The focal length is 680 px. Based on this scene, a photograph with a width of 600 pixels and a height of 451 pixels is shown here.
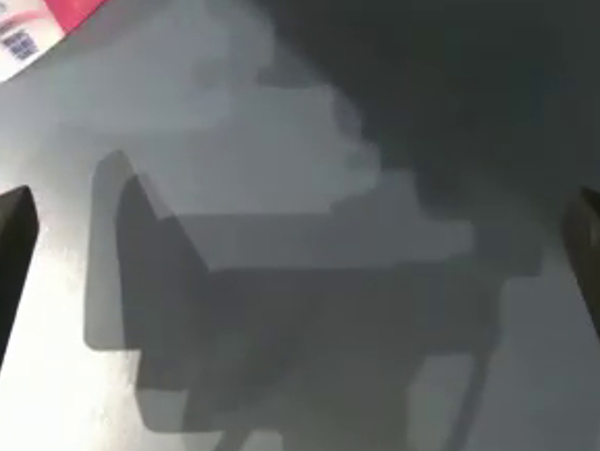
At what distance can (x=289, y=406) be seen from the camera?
0.563 feet

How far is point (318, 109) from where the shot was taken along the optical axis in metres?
0.178

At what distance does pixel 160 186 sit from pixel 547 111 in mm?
104

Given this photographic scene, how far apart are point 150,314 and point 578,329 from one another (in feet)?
0.368

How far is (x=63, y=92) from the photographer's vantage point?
16.6cm

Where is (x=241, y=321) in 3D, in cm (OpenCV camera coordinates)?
(-1.5, 2.4, 17.0)

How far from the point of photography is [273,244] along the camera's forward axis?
0.568 ft

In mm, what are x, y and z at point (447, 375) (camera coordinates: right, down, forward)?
(37, 39, 180)

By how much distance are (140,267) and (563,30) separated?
0.424 ft

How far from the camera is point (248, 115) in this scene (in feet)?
0.570

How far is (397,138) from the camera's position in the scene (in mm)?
181

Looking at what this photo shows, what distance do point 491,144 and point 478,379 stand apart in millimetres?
61

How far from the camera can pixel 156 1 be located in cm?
17.1

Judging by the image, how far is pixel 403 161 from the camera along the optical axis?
0.181 m

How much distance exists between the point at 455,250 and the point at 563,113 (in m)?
0.048

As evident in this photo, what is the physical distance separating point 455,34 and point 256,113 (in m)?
0.058

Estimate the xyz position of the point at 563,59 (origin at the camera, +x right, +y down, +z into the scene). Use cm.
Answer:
(7.0, -4.4, 19.1)

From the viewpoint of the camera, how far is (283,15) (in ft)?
0.582
